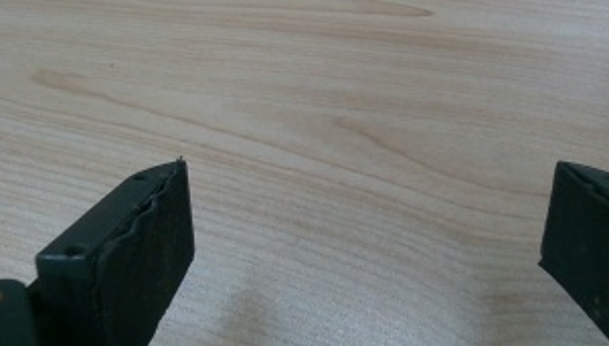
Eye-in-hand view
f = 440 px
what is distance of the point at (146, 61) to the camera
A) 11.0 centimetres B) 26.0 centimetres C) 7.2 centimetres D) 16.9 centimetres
D
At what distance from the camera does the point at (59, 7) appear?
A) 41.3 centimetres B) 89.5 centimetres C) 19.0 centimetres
C
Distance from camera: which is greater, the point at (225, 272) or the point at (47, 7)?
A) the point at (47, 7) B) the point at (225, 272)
A
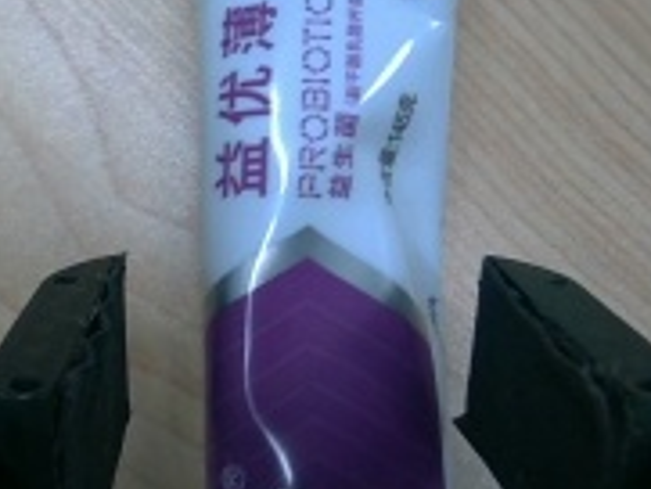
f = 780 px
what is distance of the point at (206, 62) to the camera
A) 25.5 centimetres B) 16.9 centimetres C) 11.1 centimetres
C
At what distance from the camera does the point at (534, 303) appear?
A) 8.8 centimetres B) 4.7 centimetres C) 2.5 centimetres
A
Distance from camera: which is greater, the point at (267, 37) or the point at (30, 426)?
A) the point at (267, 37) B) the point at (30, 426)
A
